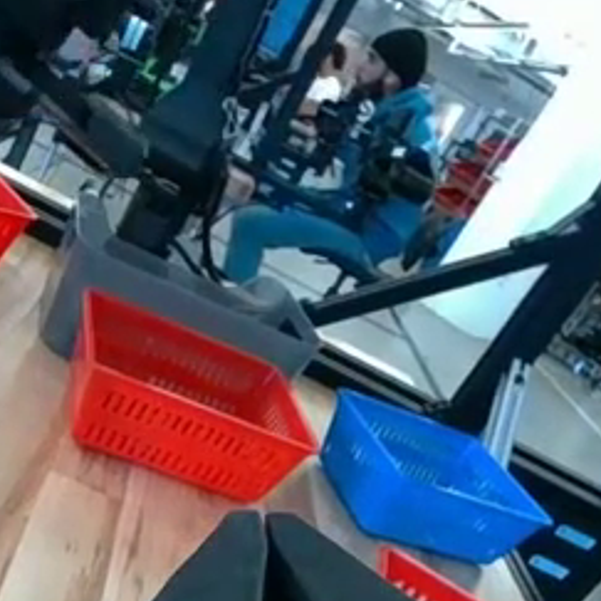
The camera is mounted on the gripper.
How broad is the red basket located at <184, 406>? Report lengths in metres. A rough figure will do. ~0.15 m.
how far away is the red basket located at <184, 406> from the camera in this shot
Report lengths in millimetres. ~455 mm.
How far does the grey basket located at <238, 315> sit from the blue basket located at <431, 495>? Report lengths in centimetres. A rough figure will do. ~18 cm.
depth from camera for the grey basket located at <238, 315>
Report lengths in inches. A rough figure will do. ~22 in.
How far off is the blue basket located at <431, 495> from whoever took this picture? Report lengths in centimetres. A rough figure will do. ~54 cm.
